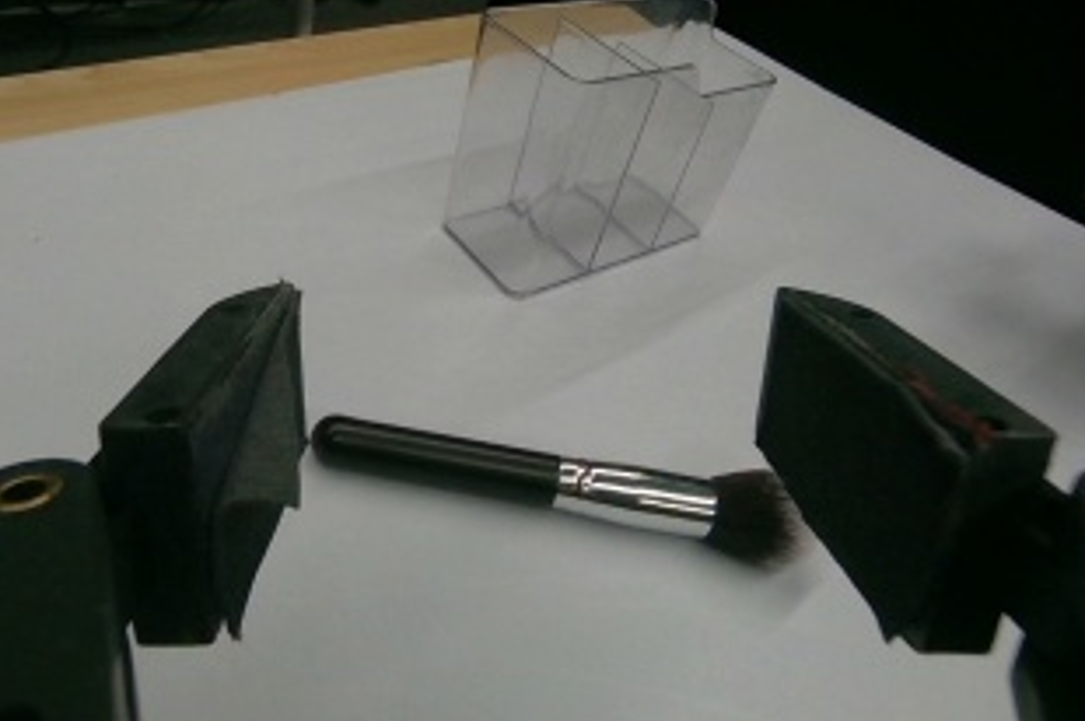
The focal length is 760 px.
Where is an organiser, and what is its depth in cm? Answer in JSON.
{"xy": [614, 103], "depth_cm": 27.3}
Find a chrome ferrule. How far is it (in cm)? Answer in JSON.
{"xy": [631, 495], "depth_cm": 24.0}
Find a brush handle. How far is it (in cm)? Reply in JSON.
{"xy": [456, 463], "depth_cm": 24.0}
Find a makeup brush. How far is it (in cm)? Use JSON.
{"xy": [729, 509], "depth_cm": 24.1}
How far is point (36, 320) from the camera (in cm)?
26.8
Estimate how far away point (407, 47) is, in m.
0.538
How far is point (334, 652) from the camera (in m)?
0.203
